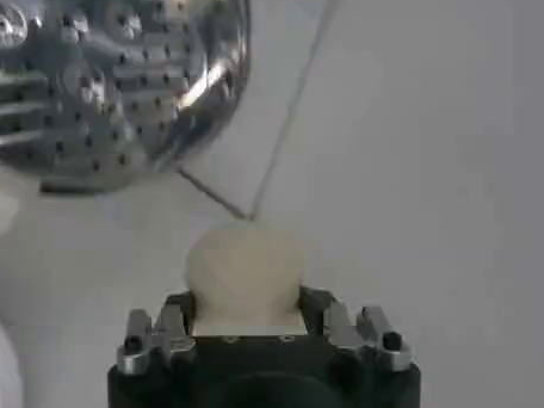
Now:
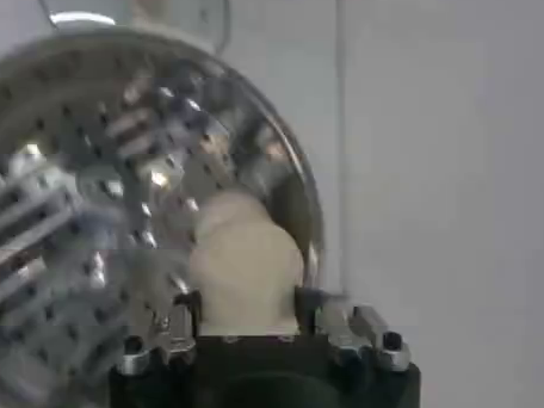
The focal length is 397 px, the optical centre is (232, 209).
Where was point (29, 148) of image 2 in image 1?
out of view
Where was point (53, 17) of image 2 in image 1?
out of view
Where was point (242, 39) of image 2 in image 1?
out of view
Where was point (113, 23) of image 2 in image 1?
out of view
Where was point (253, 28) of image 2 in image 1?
out of view
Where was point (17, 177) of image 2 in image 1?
out of view
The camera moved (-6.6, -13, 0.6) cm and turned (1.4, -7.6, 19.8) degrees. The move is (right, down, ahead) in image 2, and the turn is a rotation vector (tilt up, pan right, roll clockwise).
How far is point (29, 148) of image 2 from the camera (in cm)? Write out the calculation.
Same point in image 1: out of view, so can't triangulate
Estimated depth ~ 32.6 cm
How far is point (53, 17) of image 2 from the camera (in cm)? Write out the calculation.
Same point in image 1: out of view, so can't triangulate
Estimated depth ~ 50.5 cm
